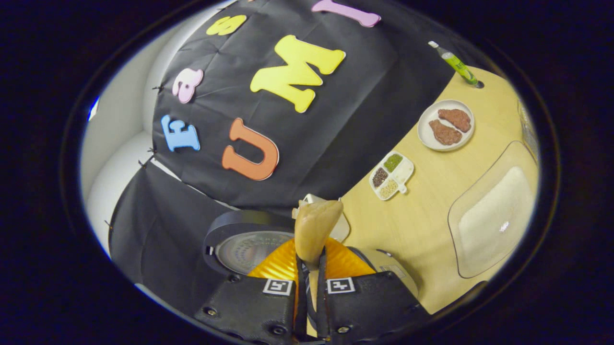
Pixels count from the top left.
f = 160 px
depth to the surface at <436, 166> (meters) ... 0.311
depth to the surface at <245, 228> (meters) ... 0.183
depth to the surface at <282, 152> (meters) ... 0.668
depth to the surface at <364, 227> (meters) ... 0.466
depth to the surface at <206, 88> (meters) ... 0.509
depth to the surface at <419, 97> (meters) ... 0.446
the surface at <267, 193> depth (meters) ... 0.790
